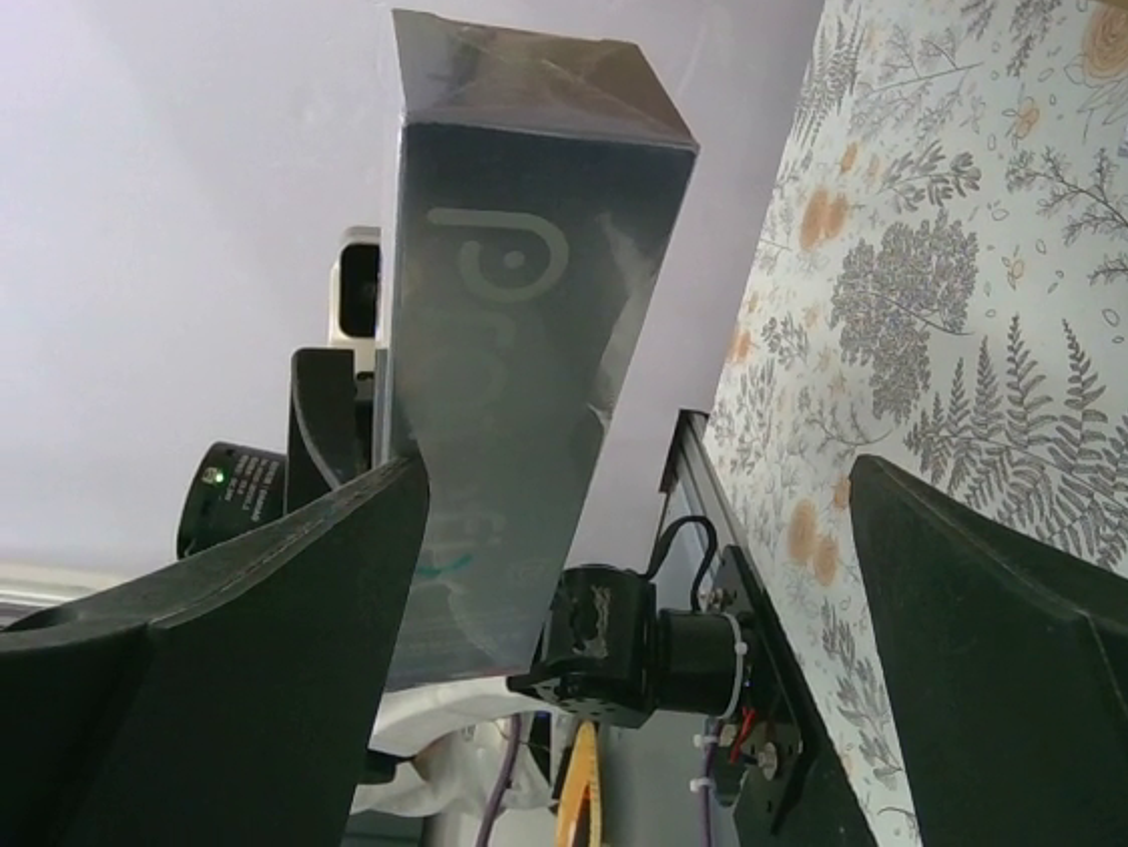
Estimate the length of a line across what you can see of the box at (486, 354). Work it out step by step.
Real span: about 4.2 cm
Edge pixels: (380, 350), (627, 361)
Span in the image = sqrt((627 - 380)^2 + (361 - 350)^2) = 247 px
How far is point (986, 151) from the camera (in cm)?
35.2
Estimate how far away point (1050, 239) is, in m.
0.297
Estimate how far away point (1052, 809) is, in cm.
7.6
